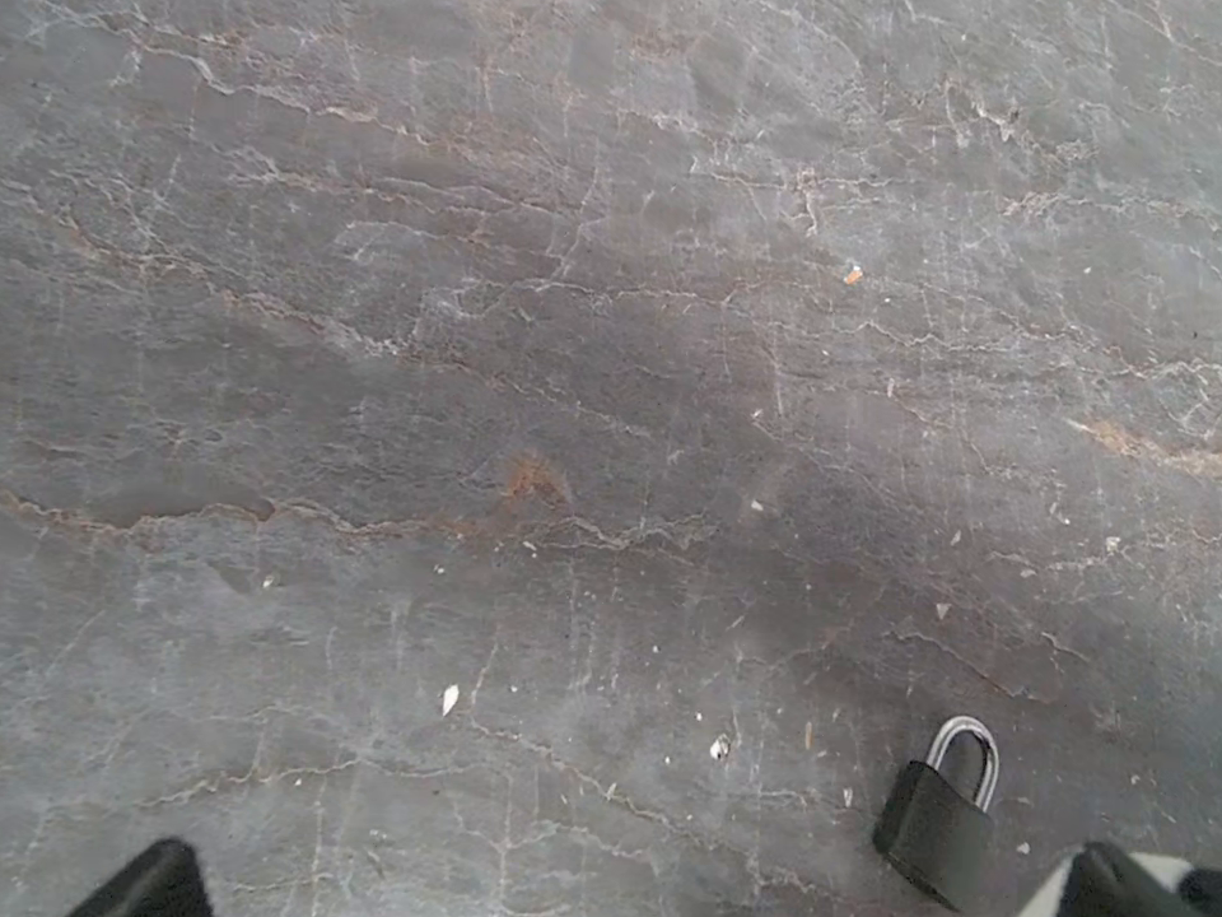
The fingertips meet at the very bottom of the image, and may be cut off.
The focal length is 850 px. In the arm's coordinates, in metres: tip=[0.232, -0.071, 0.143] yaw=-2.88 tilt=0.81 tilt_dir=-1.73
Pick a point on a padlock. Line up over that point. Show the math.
Padlock: pixel (937, 829)
Going straight down, the gripper lands at: (404, 763)
Offset right in the picture ≈ 0.157 m
Offset up in the picture ≈ -0.024 m
Picture right, in the arm's axes = (cos(yaw), sin(yaw)) = (cos(-2.88), sin(-2.88)) = (-0.966, -0.259)
Picture up, in the arm's axes = (-sin(yaw), cos(yaw)) = (0.259, -0.966)
Move = offset right × picture right + offset up × picture up = 0.157 × (-0.966, -0.259) + (-0.024) × (0.259, -0.966) = (-0.158, -0.017) m
New position = tip + move = (0.232, -0.071) + (-0.158, -0.017) = (0.074, -0.088) m
Distance to move = √((-0.158)² + (-0.017)²) = 0.159 m
Lined up before moving (within 0.02 m)? 0.159 ≥ 0.02, so no
